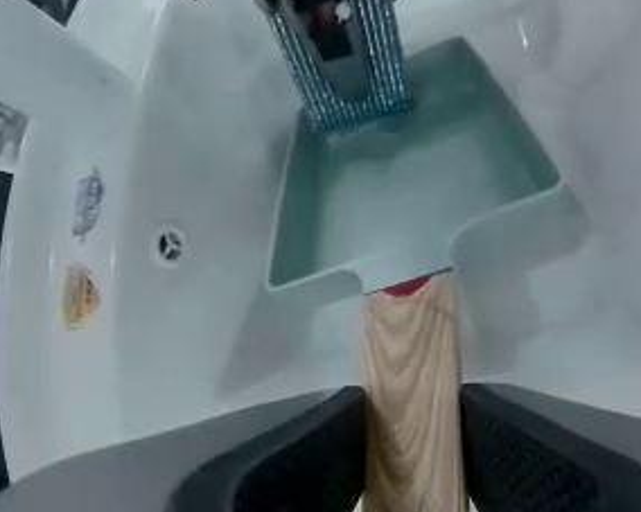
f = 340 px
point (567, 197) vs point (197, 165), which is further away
Point (197, 165).

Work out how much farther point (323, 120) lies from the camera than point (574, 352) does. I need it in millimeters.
96mm.

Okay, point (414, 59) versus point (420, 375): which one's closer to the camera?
Point (420, 375).

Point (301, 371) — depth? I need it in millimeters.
233mm.

